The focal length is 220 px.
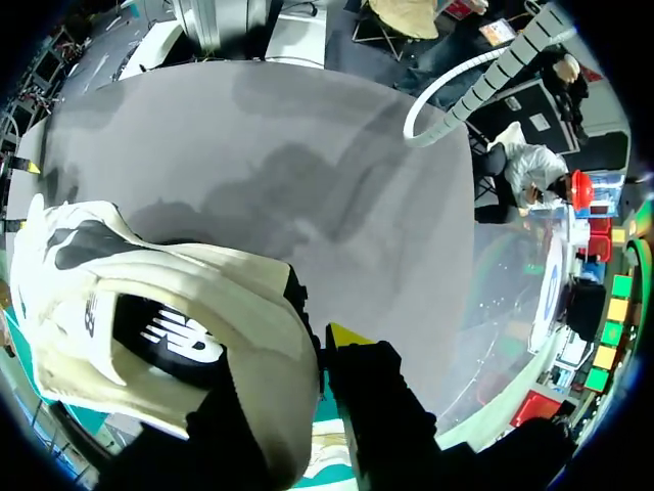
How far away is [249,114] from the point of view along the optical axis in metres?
0.32

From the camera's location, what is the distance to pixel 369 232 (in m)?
0.39

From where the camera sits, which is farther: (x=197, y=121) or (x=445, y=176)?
(x=445, y=176)

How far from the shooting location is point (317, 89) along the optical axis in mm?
352

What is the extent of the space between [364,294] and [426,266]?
0.532 ft

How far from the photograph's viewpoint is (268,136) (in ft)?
1.10

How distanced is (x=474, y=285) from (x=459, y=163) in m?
1.63

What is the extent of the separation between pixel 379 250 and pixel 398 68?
1745 millimetres

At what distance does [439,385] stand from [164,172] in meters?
0.88

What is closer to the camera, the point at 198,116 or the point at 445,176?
the point at 198,116

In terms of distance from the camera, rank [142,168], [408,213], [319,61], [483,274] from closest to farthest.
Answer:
1. [142,168]
2. [408,213]
3. [319,61]
4. [483,274]

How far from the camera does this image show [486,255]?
160.8 cm

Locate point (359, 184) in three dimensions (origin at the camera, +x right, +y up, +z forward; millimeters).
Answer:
(72, 110, 382)

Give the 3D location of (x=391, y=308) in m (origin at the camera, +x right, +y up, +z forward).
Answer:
(0.148, -0.130, 0.414)

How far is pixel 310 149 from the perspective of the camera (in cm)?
35.6

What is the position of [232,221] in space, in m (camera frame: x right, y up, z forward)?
(-0.141, 0.038, 0.330)

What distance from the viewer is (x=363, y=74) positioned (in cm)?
116.4

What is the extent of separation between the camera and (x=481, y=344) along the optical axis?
1.71m

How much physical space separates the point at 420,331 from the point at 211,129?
60.8 cm

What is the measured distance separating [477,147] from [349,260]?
72.38 inches

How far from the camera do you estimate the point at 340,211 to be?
1.233 feet

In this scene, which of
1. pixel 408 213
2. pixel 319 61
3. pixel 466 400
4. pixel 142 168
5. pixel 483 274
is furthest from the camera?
pixel 466 400

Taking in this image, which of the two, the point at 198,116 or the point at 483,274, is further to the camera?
the point at 483,274
